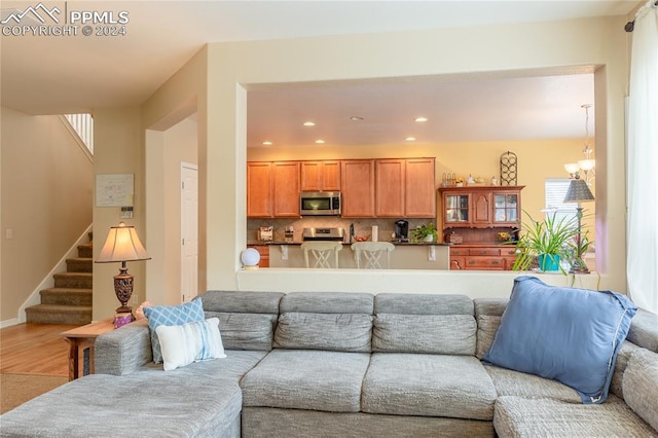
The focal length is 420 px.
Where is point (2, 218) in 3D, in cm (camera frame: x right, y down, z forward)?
(-401, -1, 520)

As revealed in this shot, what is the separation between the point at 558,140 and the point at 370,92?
4.32m

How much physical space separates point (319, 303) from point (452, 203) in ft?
15.8

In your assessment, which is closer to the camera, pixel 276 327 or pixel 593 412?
pixel 593 412

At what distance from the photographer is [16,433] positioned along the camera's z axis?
1.67m

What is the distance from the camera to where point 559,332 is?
2.25 metres

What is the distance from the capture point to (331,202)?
734 centimetres

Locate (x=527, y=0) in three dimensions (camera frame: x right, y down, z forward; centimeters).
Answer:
(128, -141, 273)

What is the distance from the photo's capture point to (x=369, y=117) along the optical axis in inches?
217

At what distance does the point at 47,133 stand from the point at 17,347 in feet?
9.82

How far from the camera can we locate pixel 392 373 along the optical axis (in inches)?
90.7

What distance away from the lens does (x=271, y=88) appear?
11.5 ft

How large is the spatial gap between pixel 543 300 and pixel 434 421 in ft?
3.03

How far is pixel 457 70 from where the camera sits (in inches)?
122

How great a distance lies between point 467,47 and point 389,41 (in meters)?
0.57

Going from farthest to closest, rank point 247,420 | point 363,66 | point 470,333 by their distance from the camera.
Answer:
point 363,66, point 470,333, point 247,420

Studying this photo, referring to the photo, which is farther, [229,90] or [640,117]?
[229,90]

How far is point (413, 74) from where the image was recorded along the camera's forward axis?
3.15 m

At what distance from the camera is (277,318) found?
9.57ft

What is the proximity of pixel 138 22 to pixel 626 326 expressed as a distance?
3.57m

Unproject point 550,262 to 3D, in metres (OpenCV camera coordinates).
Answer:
(1.61, 0.32, 3.08)

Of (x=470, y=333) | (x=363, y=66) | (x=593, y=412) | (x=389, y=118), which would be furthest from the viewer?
(x=389, y=118)

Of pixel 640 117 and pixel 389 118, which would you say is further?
pixel 389 118
